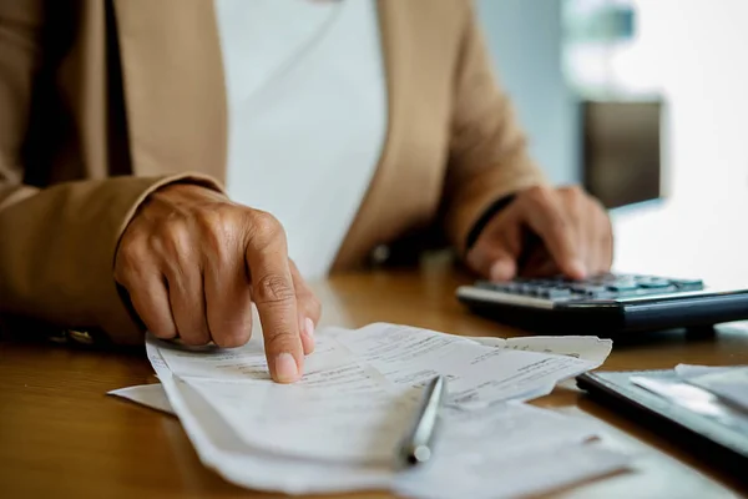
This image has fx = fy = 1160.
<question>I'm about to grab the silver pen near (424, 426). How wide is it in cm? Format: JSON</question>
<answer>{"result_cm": 1.2}</answer>
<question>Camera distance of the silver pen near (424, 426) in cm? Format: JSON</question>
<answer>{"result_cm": 63.8}</answer>
